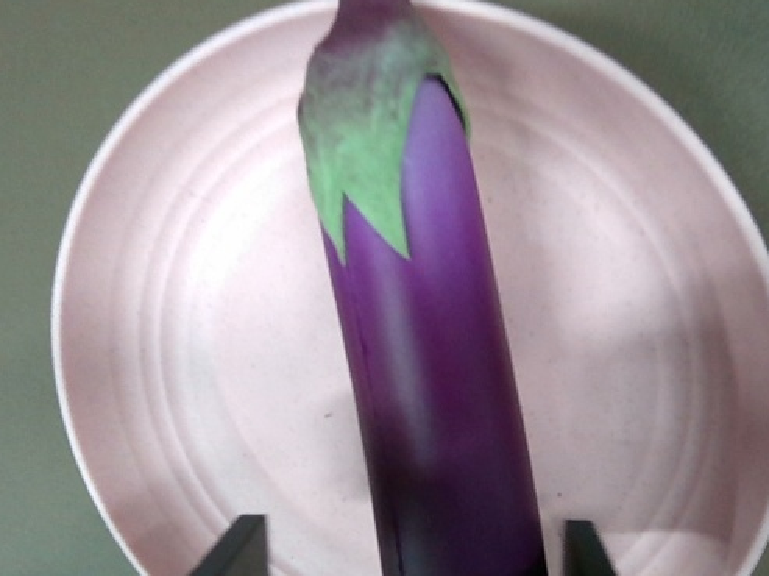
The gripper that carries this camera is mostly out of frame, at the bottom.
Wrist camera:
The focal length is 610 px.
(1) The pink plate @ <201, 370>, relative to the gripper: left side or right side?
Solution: My answer: left.
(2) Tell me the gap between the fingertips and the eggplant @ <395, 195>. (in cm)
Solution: Roughly 10.1 centimeters.
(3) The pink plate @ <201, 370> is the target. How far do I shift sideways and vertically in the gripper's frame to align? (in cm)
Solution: Move the gripper 6.7 centimeters to the left and 4.9 centimeters up.
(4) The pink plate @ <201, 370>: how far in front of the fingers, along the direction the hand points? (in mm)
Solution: 26 millimeters from the fingertips.
